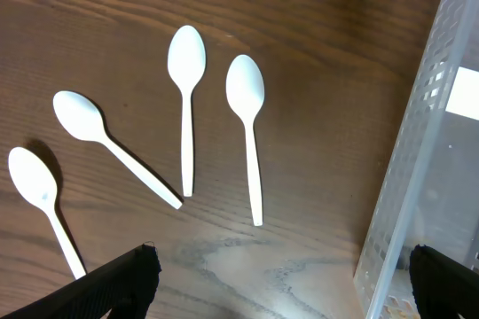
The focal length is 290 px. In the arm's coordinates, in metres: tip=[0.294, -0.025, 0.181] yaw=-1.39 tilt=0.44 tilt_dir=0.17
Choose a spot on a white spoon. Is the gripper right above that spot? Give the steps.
White spoon: at (186, 51)
Spot straight below the gripper: (278, 191)
Offset right in the image: about -0.091 m
Offset up in the image: about 0.136 m
Image right, in the arm's axes = (cos(yaw), sin(yaw)) = (cos(-1.39), sin(-1.39)) = (0.180, -0.984)
Image up, in the arm's axes = (-sin(yaw), cos(yaw)) = (0.984, 0.180)
Move = offset right * image right + offset up * image up = -0.091 * (0.180, -0.984) + 0.136 * (0.984, 0.180) = (0.117, 0.114) m
New position = tip + move = (0.294, -0.025) + (0.117, 0.114) = (0.411, 0.089) m
Distance to move = sqrt(0.117^2 + 0.114^2) = 0.163 m
Lined up (within 0.02 m)? 0.163 >= 0.02, so no
